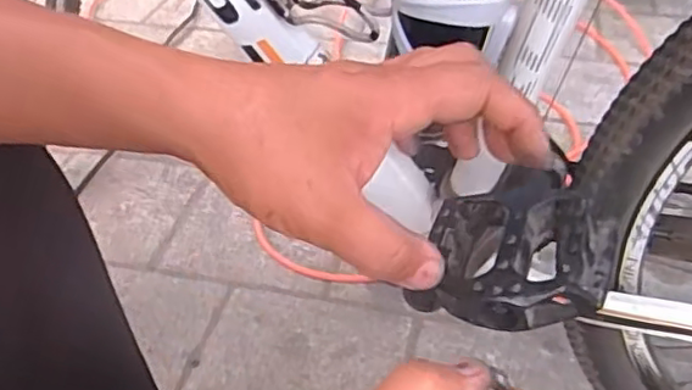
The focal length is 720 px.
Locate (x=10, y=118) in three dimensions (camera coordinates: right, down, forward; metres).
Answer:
(-0.148, -0.033, 0.315)

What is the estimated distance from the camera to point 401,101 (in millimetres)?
308

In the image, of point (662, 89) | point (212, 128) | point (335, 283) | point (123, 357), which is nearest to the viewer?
point (212, 128)

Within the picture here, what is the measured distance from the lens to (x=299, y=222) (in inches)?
11.87

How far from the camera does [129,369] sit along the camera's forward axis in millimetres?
551

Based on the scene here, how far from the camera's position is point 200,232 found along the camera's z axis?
1.033 m

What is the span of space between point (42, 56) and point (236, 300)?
661mm

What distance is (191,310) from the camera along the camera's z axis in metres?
0.927

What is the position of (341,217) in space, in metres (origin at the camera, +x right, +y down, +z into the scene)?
(-0.002, 0.010, 0.302)

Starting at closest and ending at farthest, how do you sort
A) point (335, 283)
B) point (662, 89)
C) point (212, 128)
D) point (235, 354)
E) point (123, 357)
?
1. point (212, 128)
2. point (662, 89)
3. point (123, 357)
4. point (235, 354)
5. point (335, 283)

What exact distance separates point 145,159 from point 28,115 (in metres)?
0.894

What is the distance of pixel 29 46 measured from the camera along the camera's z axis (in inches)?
12.11

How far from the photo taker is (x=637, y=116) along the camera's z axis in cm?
45.2

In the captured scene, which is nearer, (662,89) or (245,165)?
(245,165)

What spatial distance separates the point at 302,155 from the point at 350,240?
0.139ft

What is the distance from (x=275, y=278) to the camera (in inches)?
38.11

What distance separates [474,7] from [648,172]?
6.28 inches

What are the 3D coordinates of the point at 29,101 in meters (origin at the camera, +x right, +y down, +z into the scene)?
(-0.137, -0.040, 0.310)

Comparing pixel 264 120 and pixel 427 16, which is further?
pixel 427 16

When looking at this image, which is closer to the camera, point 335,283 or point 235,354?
point 235,354

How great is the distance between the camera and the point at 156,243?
3.386 feet

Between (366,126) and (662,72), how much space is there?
0.748ft

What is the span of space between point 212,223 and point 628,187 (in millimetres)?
700
